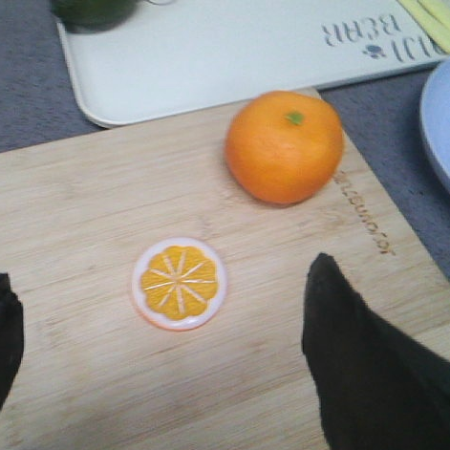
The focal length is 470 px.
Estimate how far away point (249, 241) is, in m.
0.30
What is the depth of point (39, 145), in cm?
33.1
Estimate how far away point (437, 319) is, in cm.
27.4
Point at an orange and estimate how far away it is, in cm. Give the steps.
Location: (285, 138)
Edge pixels: (227, 133), (338, 162)
Apparent size = √((338 − 227)² + (162 − 133)²) = 115 px
True size ≈ 7.0 cm
Distance from the camera = focal length × true size ÷ apparent size = 470 × 7.0 ÷ 115 = 28.6 cm
